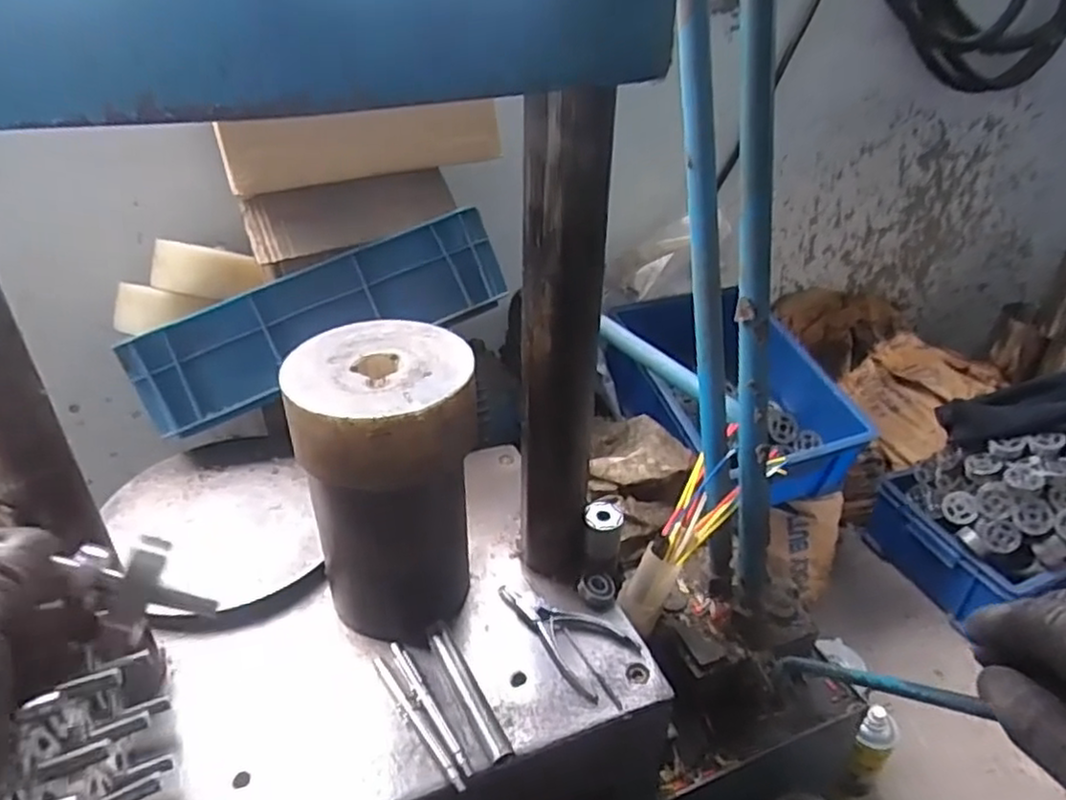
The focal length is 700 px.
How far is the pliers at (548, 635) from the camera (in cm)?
64.6
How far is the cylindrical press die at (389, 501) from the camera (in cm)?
61.4
